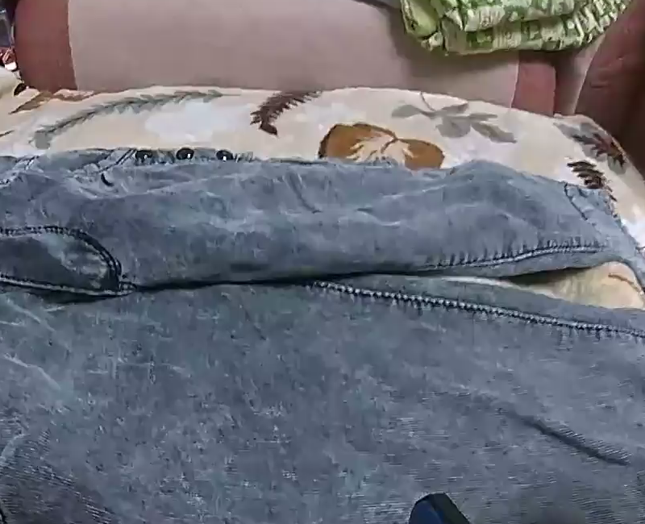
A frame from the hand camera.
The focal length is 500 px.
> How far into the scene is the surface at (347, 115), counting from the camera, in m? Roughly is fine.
0.55 meters
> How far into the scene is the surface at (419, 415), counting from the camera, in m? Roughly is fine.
0.23 meters
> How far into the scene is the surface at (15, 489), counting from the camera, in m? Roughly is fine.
0.14 meters
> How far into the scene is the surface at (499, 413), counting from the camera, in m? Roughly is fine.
0.24 meters
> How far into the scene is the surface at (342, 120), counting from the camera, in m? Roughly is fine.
0.54 meters
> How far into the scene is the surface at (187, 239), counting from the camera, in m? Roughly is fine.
0.26 meters
